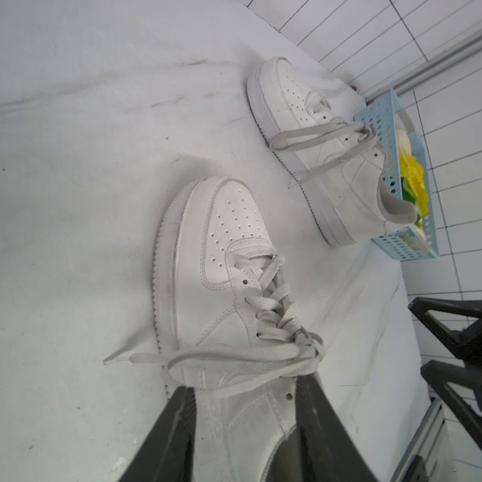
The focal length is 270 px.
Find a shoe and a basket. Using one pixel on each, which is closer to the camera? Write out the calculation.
Shoe: at (335, 158), depth ≈ 34.1 cm
Basket: at (405, 246), depth ≈ 52.1 cm
Comparison: 34.1 < 52.1
Closer: shoe
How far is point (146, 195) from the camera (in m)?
0.23
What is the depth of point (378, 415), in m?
0.44
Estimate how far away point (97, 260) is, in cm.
19.9
